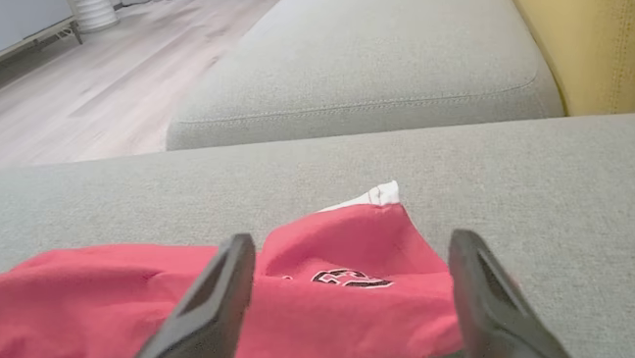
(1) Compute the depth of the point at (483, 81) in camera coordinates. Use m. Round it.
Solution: From where the picture was taken, the point at (483, 81) is about 0.60 meters away.
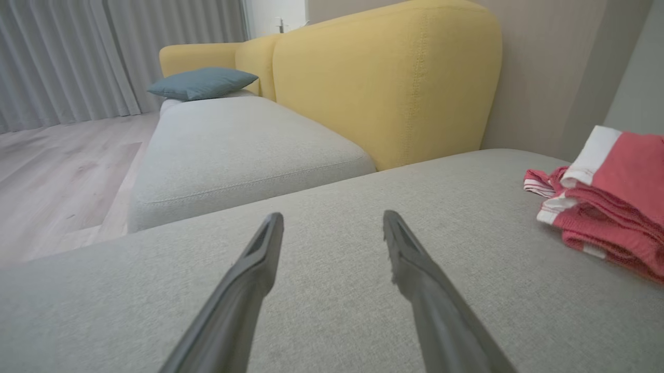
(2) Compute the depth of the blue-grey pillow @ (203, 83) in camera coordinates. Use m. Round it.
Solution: From where the picture was taken, the blue-grey pillow @ (203, 83) is about 1.38 meters away.
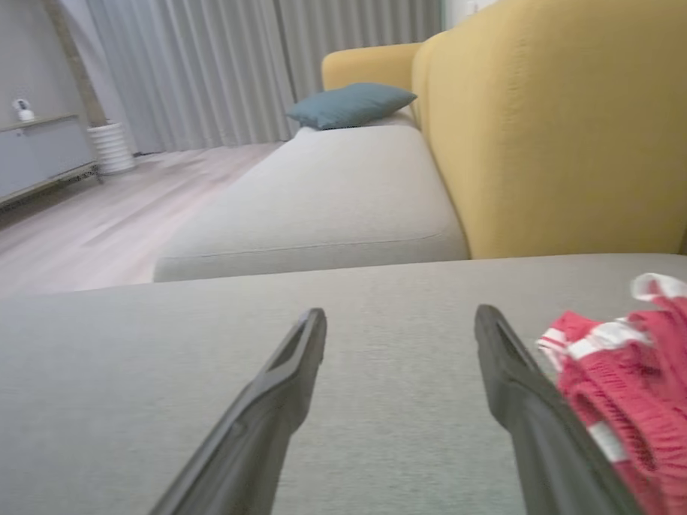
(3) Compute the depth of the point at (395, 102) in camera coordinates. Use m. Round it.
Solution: From where the picture was taken, the point at (395, 102) is about 1.66 meters away.
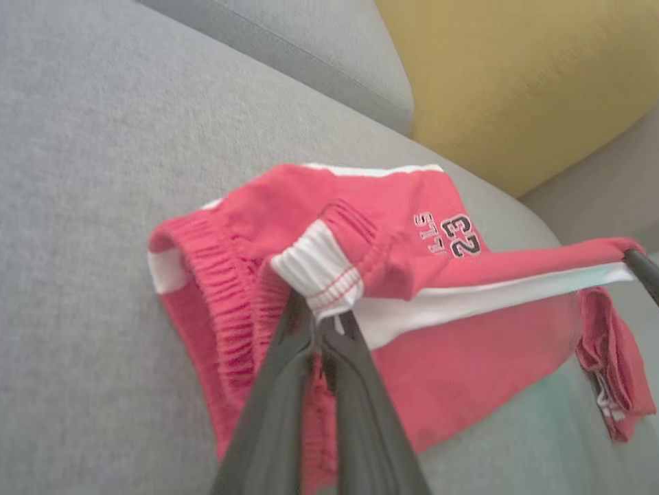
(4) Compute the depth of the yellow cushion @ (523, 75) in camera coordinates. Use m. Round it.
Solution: From where the picture was taken, the yellow cushion @ (523, 75) is about 0.53 meters away.
